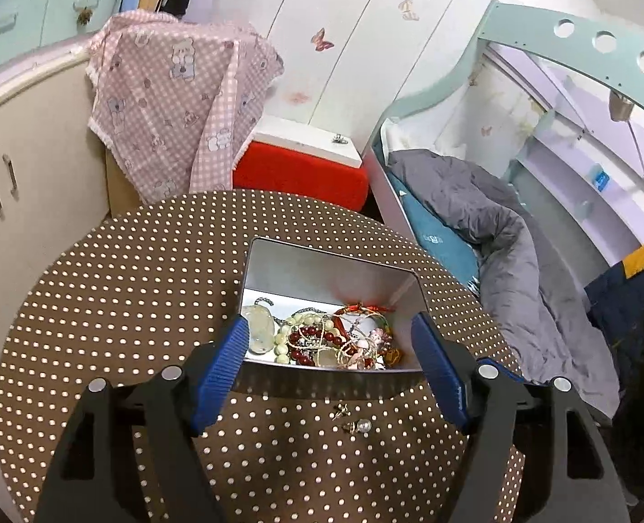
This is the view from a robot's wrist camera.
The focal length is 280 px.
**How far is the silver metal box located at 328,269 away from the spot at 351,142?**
about 1432 mm

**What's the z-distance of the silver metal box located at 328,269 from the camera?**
about 223 mm

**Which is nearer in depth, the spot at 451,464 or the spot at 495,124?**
the spot at 451,464

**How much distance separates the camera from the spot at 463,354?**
about 82 mm

